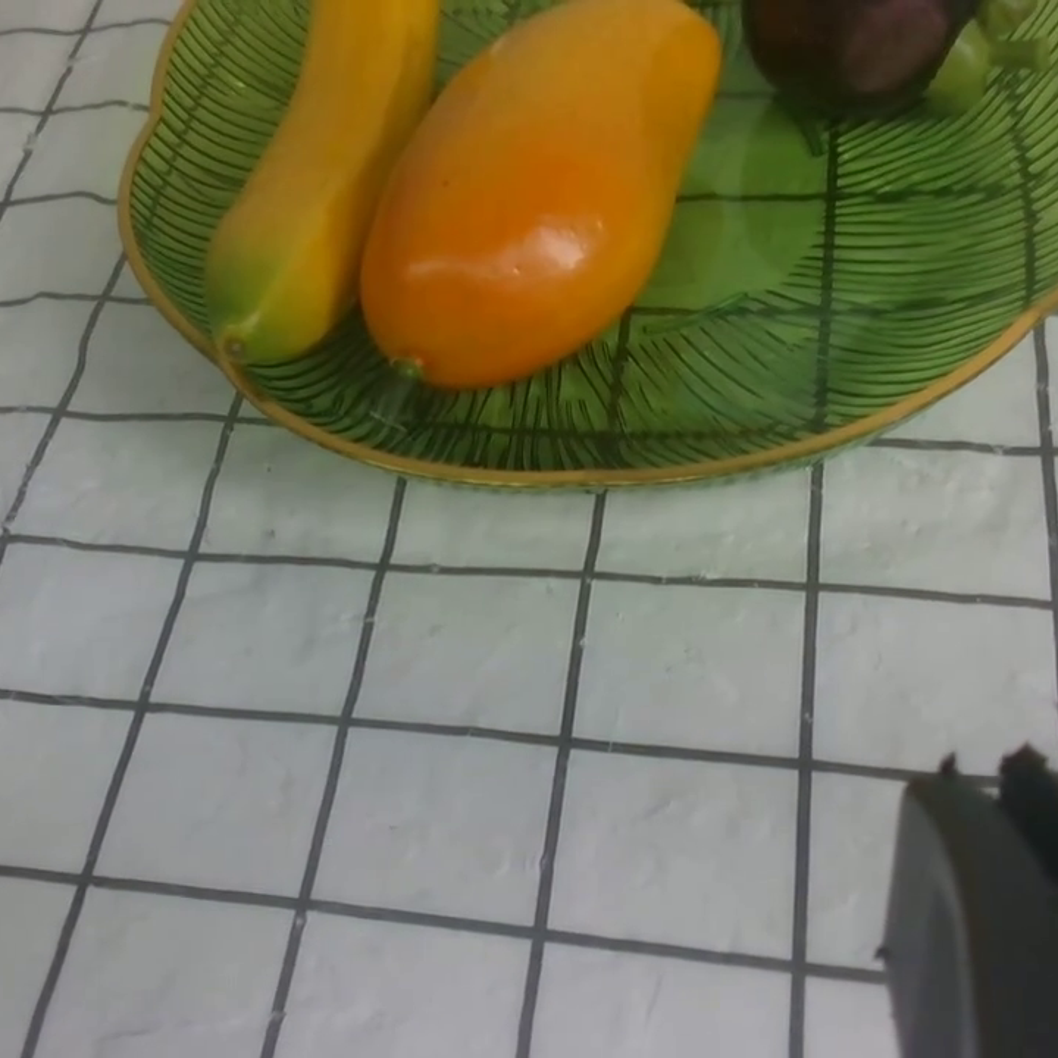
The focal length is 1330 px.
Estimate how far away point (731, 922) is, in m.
0.248
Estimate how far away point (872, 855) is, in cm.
24.9
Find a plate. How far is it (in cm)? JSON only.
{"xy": [879, 240], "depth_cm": 33.1}
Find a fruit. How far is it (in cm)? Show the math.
Position in the image: (526, 203)
Opposite edges: (409, 143), (666, 230)
Apparent span = sqrt((666 - 409)^2 + (230 - 143)^2) = 271 px
Physical span ≈ 6.3 cm
Distance from the camera = focal length * physical span / apparent span = 1330 * 6.3 / 271 = 30.9 cm
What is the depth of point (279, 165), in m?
0.323
